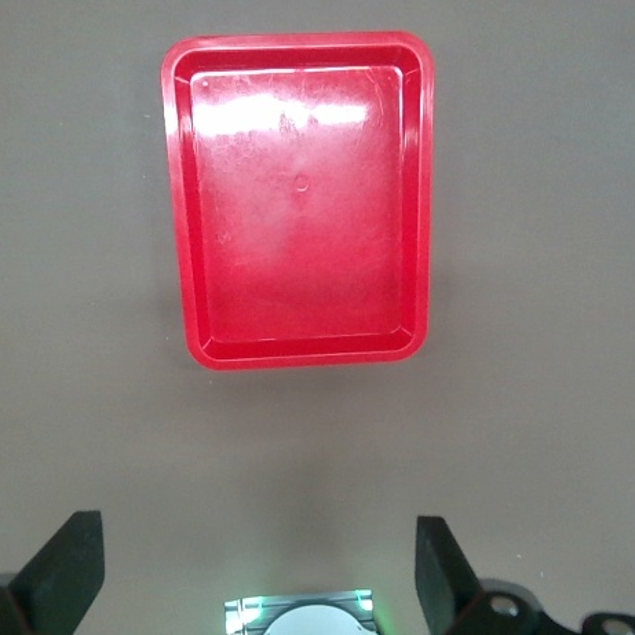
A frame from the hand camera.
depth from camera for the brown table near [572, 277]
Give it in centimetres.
60.7
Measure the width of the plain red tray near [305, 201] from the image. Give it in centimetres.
26.4
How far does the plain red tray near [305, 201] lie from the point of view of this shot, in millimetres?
570
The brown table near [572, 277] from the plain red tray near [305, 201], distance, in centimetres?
31.8
